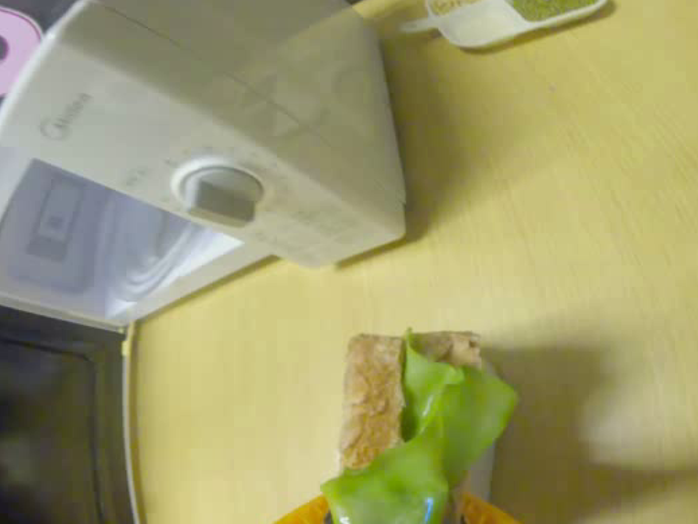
what depth is the spot at pixel (230, 177) at
(in centimetres) Round it. Leave out the unit.
Answer: 20
Please identify which of the spot at pixel (552, 139) and the spot at pixel (425, 523) is nearest the camera.
Answer: spot at pixel (425, 523)
Estimate how far the sandwich at (405, 430) lies from the boxy white microwave at (223, 147) in the physical scene. (in centimetres) Round it. Leave out the unit.
Answer: 15
Determine whether the boxy white microwave at (223, 147) or the spot at pixel (406, 58) is closer to the camera.
Answer: boxy white microwave at (223, 147)
Tell me which of the sandwich at (405, 430) and the spot at pixel (459, 59) is more distant from the lens.
Answer: spot at pixel (459, 59)
